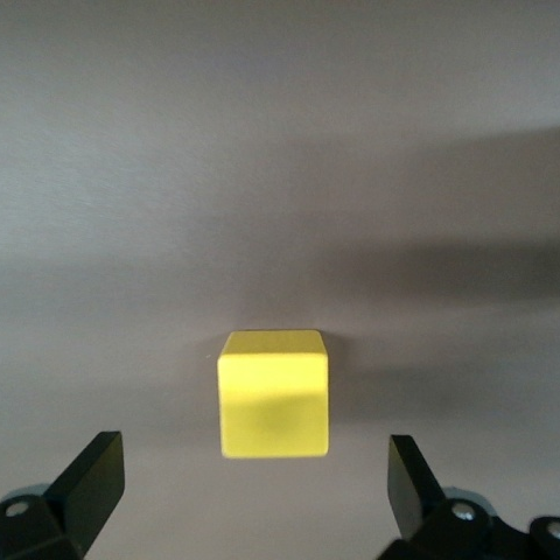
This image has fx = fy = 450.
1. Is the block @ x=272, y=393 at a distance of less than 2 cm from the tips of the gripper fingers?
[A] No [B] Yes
[A] No
